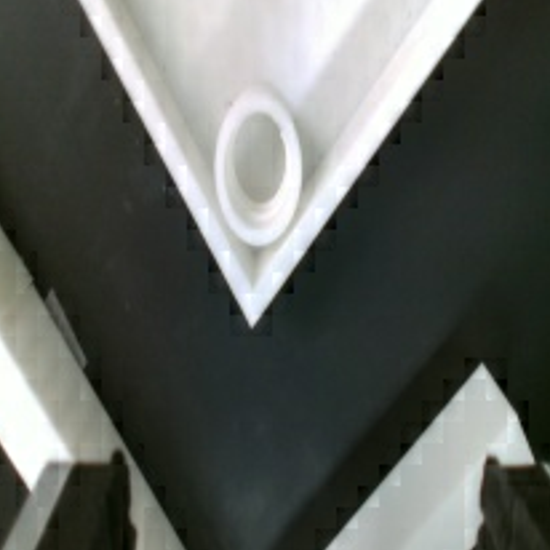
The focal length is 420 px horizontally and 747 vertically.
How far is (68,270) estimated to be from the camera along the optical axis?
18.7 centimetres

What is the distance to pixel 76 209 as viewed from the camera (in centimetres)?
18.3

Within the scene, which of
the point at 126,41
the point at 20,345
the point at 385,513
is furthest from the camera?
the point at 385,513

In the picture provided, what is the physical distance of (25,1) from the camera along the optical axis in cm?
16.8

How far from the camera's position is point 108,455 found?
0.599ft

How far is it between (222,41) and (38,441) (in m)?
0.12

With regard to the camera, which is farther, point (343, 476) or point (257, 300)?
point (343, 476)

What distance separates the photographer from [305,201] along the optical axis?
0.17 meters

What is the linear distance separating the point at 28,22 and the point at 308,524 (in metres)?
0.18

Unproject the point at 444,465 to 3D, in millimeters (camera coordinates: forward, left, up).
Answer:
(187, -75, -47)

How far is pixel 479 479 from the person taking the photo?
0.590 ft

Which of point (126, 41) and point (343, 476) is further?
point (343, 476)

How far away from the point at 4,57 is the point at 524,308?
23.6 centimetres

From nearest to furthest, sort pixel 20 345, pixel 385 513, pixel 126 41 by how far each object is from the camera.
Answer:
pixel 126 41, pixel 20 345, pixel 385 513

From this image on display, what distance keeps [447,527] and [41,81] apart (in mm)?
201

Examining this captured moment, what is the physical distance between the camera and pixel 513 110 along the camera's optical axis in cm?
18.2

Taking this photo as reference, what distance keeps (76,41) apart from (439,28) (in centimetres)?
13.9

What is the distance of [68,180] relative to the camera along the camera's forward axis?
181 millimetres

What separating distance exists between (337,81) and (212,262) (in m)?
0.07

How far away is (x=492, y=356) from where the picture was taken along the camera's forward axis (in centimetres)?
20.2

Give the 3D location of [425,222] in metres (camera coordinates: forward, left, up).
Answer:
(0.189, -0.068, 0.013)

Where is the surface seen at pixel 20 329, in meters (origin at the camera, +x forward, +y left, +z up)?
(0.169, 0.102, -0.012)

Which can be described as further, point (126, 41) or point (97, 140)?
point (97, 140)
